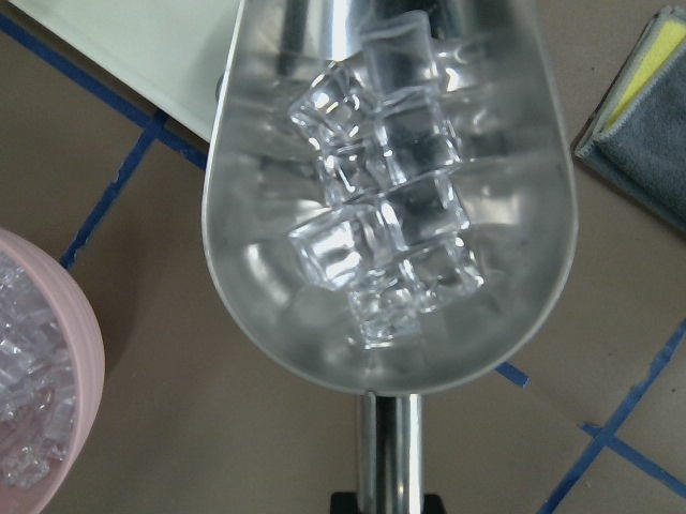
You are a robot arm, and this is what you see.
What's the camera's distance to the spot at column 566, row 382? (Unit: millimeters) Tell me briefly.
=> From the viewpoint of this photo, the spot at column 566, row 382 is 362mm away.
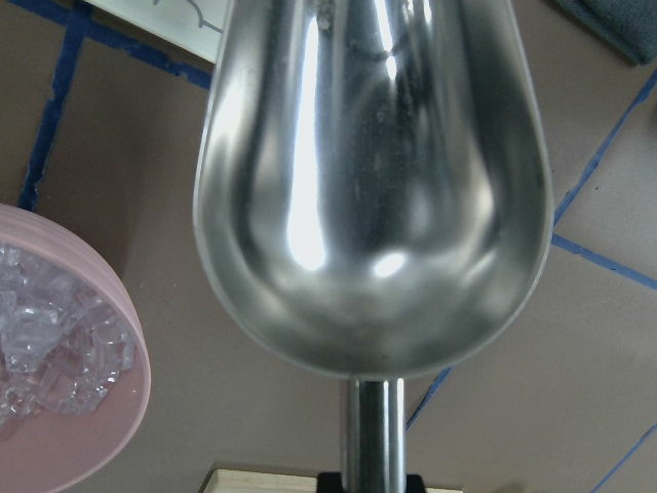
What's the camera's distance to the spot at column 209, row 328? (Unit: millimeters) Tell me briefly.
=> From the viewpoint of this photo, the spot at column 209, row 328 is 387mm away.
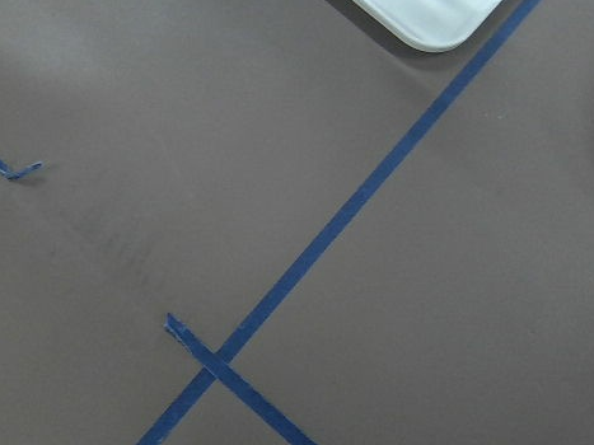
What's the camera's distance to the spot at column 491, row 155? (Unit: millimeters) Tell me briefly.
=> From the viewpoint of this photo, the spot at column 491, row 155 is 398mm away.
